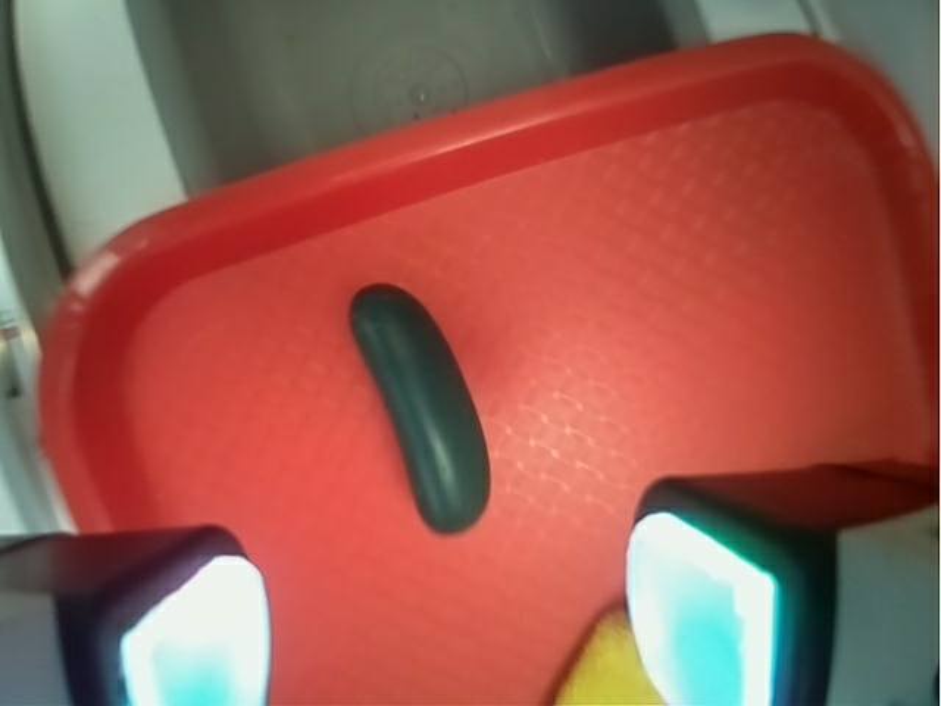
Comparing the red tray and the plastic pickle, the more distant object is the red tray.
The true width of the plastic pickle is 24 millimetres.
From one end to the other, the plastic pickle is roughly 79 millimetres.
